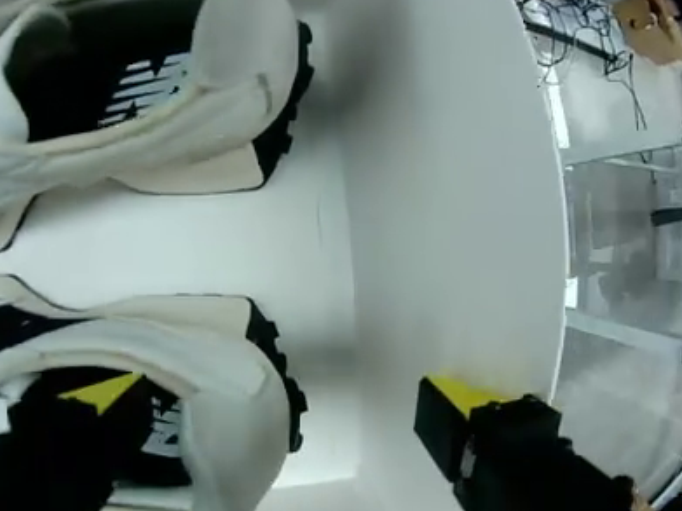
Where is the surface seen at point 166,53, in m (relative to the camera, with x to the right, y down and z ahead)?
(-0.077, -0.095, 0.138)

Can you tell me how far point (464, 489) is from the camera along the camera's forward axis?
0.232ft

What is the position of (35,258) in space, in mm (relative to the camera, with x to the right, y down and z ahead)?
(-176, 3, 160)

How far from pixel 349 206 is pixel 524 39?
0.441 feet

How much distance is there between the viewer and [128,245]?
0.173 meters

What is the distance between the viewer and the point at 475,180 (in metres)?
0.100

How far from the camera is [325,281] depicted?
198 mm

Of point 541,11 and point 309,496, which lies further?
point 541,11

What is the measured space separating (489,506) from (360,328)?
14.0cm

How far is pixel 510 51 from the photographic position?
0.075m

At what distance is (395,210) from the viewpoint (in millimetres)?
150

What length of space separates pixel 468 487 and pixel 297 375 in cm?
14.0

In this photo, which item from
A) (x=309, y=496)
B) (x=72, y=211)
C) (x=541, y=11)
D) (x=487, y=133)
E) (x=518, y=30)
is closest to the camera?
(x=518, y=30)

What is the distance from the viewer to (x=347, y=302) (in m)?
0.201

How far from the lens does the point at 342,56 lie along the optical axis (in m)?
0.177

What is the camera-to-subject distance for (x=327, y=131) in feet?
0.636

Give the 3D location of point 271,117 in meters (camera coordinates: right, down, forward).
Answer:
(-0.026, -0.054, 0.135)

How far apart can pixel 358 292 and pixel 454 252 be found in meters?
0.088

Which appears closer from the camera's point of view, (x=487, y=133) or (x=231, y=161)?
(x=487, y=133)

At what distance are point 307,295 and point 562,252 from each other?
0.467ft

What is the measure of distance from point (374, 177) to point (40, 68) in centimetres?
16.1

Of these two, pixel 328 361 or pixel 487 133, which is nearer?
pixel 487 133

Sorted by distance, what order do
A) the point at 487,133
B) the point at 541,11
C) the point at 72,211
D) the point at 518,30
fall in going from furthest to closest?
the point at 541,11, the point at 72,211, the point at 487,133, the point at 518,30
